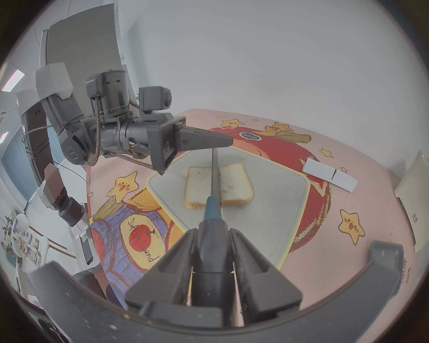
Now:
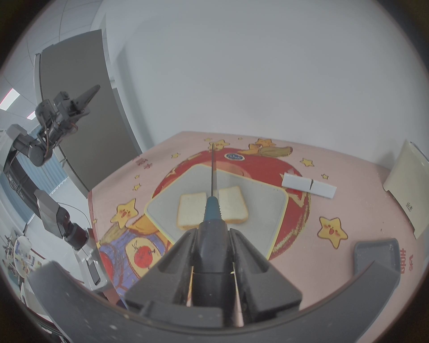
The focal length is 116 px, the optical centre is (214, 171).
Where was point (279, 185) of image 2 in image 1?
[300, 170]
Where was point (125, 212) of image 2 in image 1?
[123, 186]
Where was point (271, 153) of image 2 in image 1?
[289, 138]
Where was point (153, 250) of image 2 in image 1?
[152, 231]
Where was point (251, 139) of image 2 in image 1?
[267, 122]
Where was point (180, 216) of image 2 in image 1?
[188, 192]
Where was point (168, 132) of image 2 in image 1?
[177, 109]
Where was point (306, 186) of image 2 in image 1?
[329, 175]
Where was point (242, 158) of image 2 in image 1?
[258, 138]
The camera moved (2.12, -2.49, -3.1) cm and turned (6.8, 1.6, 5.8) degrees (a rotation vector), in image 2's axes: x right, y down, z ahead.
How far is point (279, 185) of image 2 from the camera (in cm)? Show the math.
Same point in image 1: (300, 170)
Lens distortion: too large to triangulate
Depth ≈ 23.3 cm
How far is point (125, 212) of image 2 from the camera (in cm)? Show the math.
Same point in image 1: (123, 186)
Lens distortion: too large to triangulate
Depth ≈ 23.4 cm
